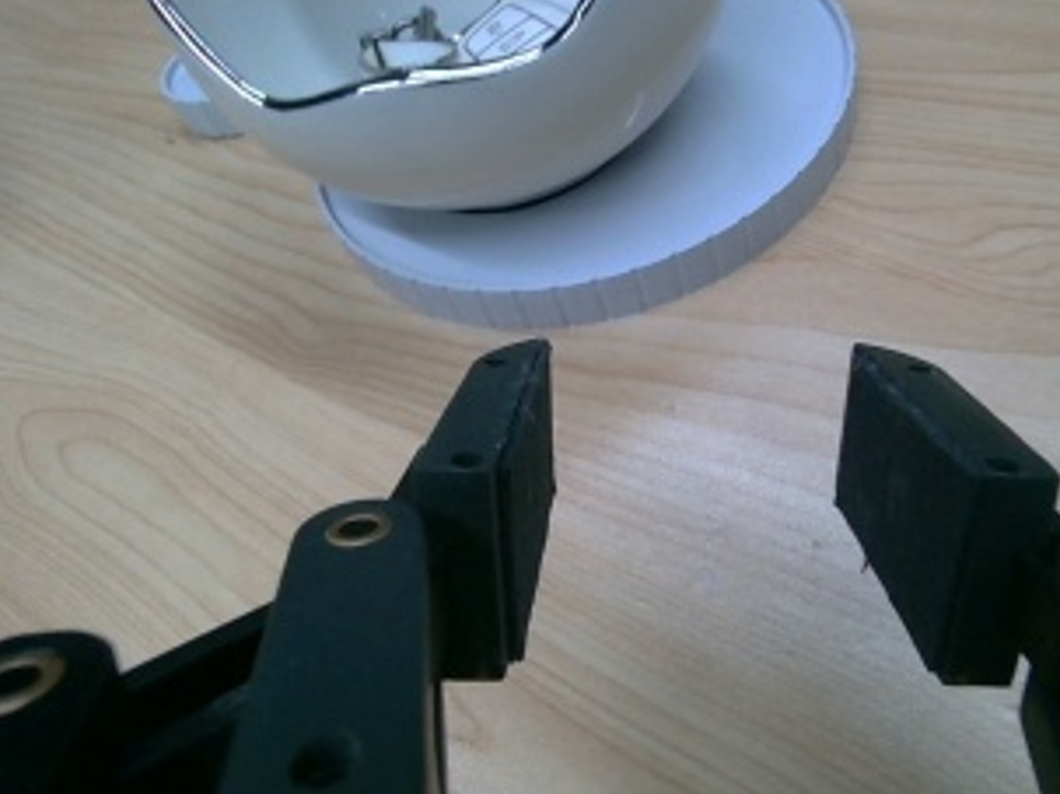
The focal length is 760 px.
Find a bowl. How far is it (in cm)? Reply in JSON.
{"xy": [442, 82], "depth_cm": 14.6}
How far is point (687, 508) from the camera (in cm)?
16.4
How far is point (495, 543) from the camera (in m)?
0.076
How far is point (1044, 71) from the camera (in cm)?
21.8
